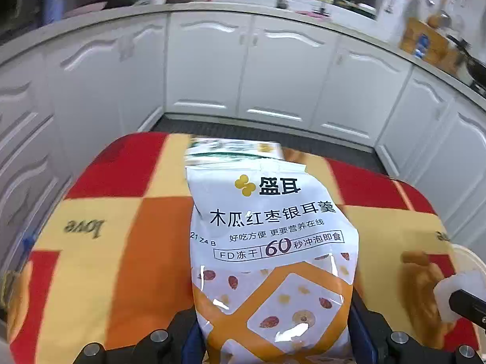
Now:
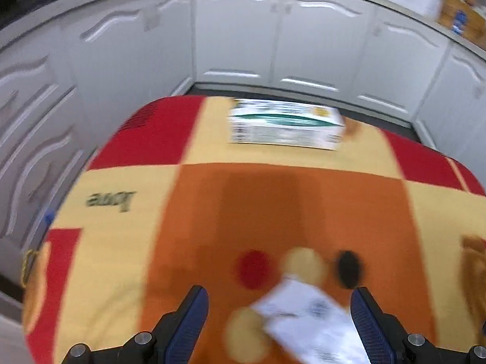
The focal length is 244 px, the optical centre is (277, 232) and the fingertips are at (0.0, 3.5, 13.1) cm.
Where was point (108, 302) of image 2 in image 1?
[83, 317]
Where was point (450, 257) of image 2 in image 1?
[390, 272]
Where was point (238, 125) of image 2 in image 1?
[192, 163]
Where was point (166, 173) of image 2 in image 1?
[132, 205]
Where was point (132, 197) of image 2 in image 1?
[102, 225]
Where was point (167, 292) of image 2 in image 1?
[131, 308]
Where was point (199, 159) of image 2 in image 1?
[160, 193]
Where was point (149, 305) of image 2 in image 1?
[117, 319]
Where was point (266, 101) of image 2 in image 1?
[218, 139]
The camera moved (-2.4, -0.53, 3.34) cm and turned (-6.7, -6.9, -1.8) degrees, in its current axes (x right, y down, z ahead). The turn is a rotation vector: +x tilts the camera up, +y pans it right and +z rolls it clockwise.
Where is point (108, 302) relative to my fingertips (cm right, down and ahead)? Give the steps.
Same point in image 1: (83, 317)
Lens distortion: too large to triangulate
Depth by eye ≈ 15.1 cm
Right of the camera ≈ -13.2 cm
Down from the camera ≈ 5.4 cm
From the fingertips = (right, down, depth) − fingertips = (-13.2, 5.4, 15.1) − (0.0, 3.5, 13.1) = (-13.2, 1.9, 2.0) cm
Would closing now pinch that exact spot? no
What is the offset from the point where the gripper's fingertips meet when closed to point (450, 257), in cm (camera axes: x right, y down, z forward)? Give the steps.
Same point in image 1: (390, 272)
Lens distortion: too large to triangulate
Depth by eye ≈ 21.3 cm
Right of the camera ≈ 18.5 cm
Down from the camera ≈ 2.7 cm
From the fingertips = (right, down, depth) − fingertips = (18.5, 2.7, 21.3) − (0.0, 3.5, 13.1) = (18.5, -0.8, 8.2) cm
Would closing now pinch that exact spot? no
